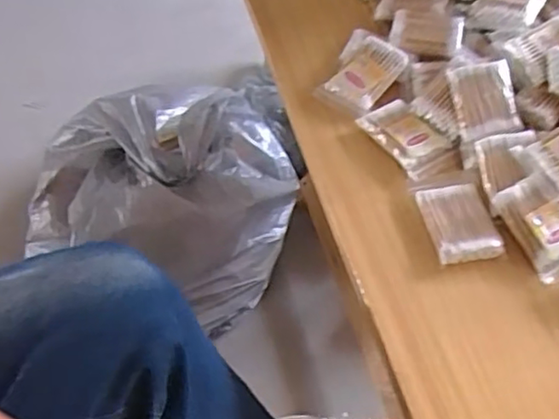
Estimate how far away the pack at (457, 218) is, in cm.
58.0
